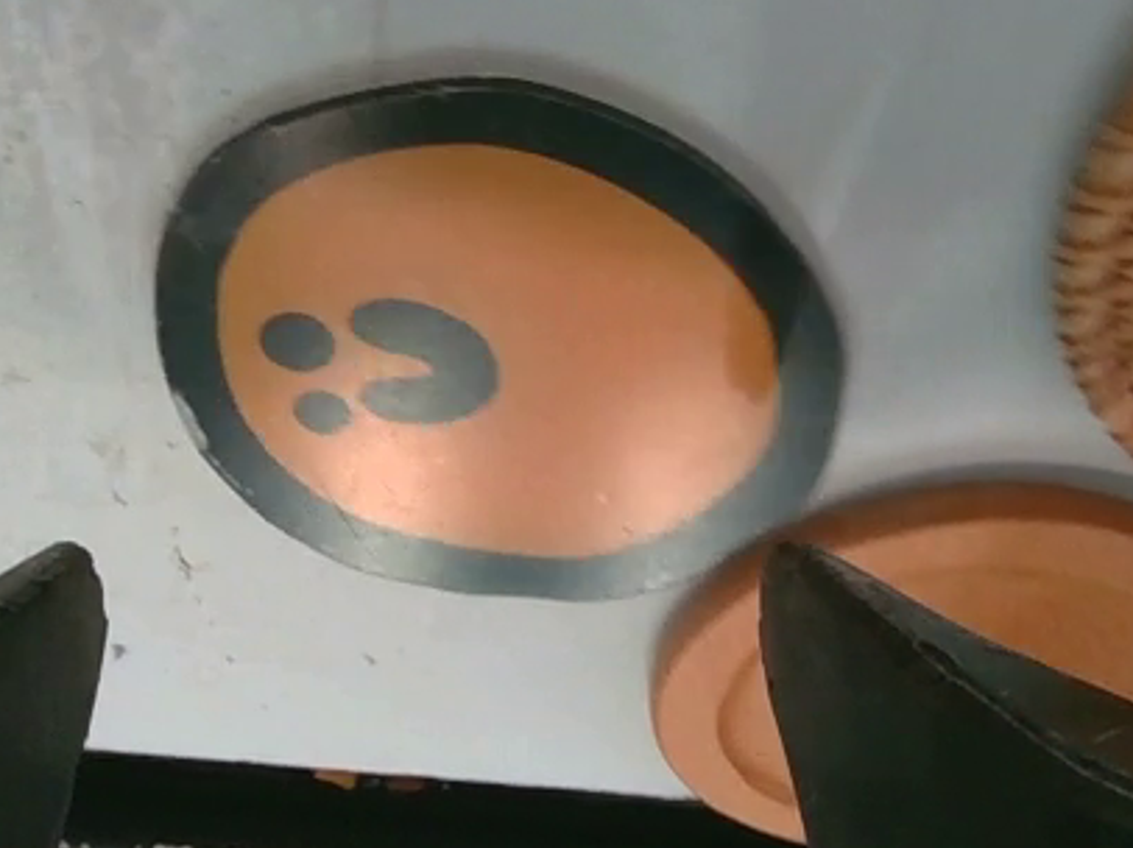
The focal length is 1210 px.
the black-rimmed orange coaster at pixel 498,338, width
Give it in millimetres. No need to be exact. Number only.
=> 86
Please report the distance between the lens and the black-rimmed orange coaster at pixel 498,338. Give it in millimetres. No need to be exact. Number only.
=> 153
